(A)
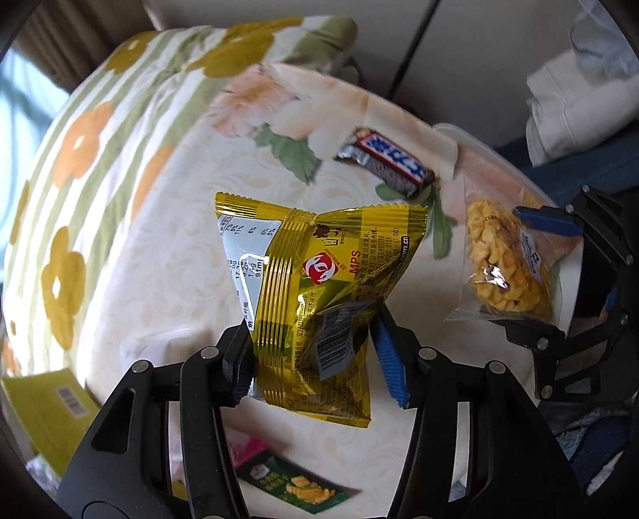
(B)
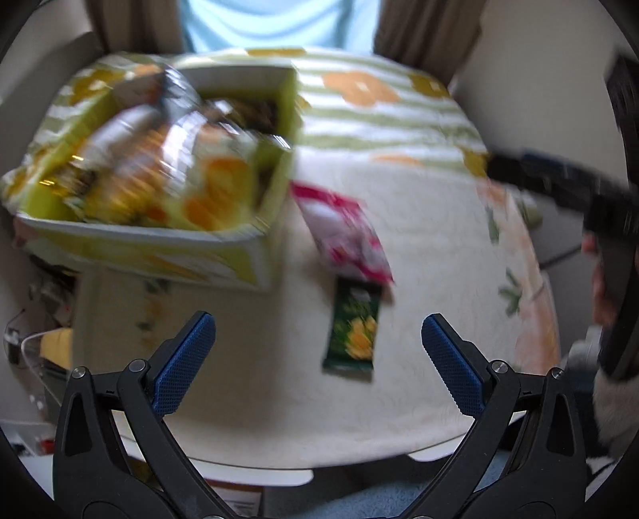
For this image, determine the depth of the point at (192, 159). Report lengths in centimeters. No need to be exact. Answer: 16
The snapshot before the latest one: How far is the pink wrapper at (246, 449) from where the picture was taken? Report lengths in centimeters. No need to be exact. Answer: 13
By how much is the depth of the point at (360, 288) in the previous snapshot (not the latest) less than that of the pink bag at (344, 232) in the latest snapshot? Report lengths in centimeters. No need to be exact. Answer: 16
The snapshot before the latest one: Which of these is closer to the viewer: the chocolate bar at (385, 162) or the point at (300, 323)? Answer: point at (300, 323)
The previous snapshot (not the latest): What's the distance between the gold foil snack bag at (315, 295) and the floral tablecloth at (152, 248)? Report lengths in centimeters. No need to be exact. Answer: 17
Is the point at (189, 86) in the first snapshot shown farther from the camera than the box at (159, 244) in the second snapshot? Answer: yes
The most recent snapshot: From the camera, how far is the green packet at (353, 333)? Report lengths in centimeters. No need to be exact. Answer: 24
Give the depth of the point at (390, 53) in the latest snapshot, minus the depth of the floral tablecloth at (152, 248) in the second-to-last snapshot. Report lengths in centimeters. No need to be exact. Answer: 83
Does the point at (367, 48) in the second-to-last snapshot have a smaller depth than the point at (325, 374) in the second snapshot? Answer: no
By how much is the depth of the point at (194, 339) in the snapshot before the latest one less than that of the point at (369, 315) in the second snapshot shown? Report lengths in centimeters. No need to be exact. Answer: 8
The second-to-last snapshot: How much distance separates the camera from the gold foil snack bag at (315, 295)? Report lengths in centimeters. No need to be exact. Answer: 8
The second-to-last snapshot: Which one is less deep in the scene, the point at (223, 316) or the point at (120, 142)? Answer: point at (223, 316)
